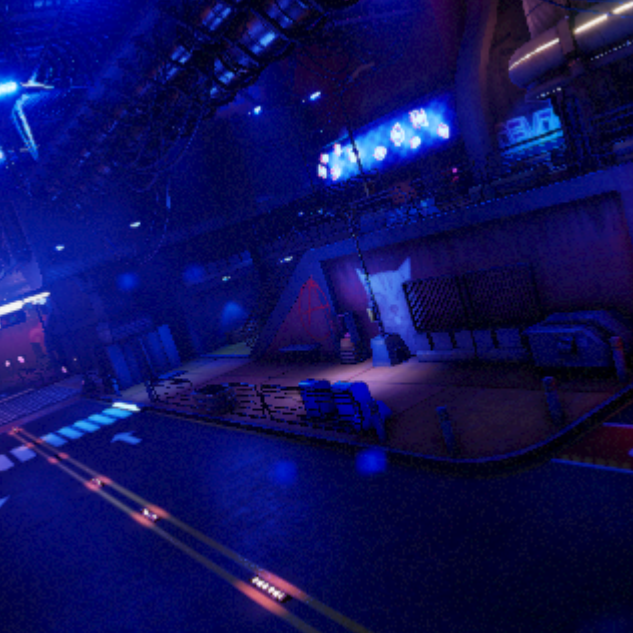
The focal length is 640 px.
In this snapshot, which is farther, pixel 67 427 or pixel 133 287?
pixel 133 287

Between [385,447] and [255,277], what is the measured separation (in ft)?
89.5

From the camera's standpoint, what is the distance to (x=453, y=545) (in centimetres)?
1109

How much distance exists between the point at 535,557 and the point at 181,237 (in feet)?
112

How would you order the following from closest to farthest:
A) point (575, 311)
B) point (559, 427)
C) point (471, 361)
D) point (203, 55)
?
point (559, 427) → point (575, 311) → point (203, 55) → point (471, 361)

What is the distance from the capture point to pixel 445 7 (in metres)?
35.4

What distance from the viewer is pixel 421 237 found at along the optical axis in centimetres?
2172

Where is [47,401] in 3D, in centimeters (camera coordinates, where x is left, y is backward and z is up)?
(1911, -4273, -606)

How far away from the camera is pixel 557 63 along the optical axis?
2214 centimetres

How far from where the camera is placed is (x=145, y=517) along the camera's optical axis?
16198mm

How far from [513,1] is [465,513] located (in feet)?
97.9

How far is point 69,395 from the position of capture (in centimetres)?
4226

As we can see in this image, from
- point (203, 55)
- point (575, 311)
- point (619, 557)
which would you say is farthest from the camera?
point (203, 55)

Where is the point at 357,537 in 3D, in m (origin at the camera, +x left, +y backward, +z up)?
(-0.72, -12.21, -4.27)

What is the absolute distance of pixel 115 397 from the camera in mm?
34562

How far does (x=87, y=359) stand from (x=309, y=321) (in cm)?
3270

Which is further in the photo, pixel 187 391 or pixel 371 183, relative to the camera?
pixel 187 391

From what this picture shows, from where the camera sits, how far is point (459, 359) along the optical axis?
21.2 meters

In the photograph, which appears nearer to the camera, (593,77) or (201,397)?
(593,77)

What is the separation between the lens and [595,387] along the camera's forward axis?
52.1 feet

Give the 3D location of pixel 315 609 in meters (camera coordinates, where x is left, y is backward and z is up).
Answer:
(0.06, -10.24, -4.81)

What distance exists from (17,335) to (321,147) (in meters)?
46.8

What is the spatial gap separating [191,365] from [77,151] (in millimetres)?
14968
